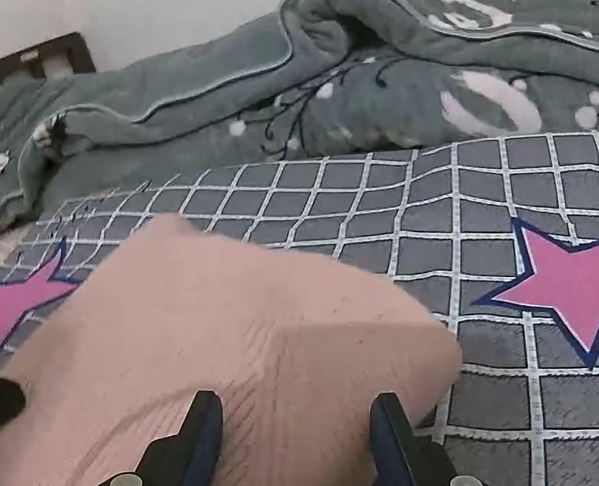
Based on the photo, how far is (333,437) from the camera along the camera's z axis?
0.115 m

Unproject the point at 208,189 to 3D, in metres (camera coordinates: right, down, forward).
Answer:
(-0.091, -0.055, 0.428)

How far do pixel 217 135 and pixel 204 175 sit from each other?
66 mm

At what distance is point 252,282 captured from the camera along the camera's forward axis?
200 mm

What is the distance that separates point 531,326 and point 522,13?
381 mm

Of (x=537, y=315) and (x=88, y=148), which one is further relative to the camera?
(x=88, y=148)

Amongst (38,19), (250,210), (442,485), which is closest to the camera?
(442,485)

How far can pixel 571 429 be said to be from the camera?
14.2 centimetres

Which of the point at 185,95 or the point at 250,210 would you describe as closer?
the point at 250,210

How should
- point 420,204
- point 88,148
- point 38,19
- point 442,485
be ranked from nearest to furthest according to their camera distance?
point 442,485
point 420,204
point 88,148
point 38,19

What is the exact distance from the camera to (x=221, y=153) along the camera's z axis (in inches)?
18.87

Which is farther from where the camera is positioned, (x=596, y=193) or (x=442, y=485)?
(x=596, y=193)

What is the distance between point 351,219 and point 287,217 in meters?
0.061

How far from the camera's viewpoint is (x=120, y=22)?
3.206ft

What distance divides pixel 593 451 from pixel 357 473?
10.3cm

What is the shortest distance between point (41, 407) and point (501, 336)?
22.2cm

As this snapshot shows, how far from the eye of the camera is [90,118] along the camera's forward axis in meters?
0.522

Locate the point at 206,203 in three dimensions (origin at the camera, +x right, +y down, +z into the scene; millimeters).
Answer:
(-89, -39, 413)

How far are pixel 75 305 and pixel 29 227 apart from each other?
51.5cm

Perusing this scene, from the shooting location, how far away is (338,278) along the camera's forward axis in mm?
198

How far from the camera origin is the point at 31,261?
0.433 meters

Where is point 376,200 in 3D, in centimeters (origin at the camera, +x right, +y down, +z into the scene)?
(6.4, -3.6, 35.5)

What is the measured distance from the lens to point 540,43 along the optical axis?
335 millimetres
